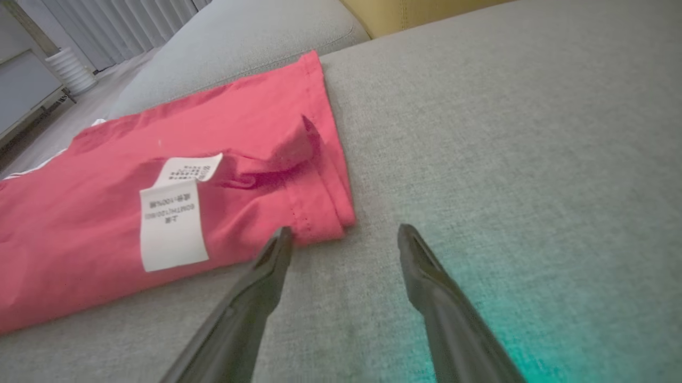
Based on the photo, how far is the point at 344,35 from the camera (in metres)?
0.459

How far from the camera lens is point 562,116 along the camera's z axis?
13.0 centimetres

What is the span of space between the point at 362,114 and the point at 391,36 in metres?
0.167

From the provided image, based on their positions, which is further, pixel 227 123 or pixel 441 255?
pixel 227 123

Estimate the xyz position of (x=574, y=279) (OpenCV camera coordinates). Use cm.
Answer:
(7.8, 2.2, 8.5)

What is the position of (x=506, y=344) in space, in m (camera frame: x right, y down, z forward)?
(0.051, 0.041, 0.079)

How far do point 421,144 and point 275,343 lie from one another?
115 millimetres

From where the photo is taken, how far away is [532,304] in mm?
84

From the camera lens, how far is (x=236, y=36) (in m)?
0.508

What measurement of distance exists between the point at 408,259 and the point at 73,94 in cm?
375.7

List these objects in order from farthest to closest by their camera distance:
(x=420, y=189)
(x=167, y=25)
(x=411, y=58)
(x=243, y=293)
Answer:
(x=167, y=25) > (x=411, y=58) > (x=420, y=189) > (x=243, y=293)

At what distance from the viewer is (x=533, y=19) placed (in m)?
0.216

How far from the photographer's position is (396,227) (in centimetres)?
11.1

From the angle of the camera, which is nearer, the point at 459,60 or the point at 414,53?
the point at 459,60

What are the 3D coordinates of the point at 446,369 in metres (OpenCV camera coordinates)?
(0.026, 0.039, 0.064)

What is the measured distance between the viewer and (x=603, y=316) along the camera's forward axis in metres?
0.077

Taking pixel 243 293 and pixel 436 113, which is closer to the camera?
pixel 243 293

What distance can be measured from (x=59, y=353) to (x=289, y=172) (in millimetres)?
136

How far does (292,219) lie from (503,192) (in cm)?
9.0

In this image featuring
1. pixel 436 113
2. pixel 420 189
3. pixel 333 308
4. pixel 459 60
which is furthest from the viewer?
pixel 459 60

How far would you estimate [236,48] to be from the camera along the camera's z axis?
18.86 inches

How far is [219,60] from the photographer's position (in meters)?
0.474

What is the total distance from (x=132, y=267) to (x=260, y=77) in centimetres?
22.2
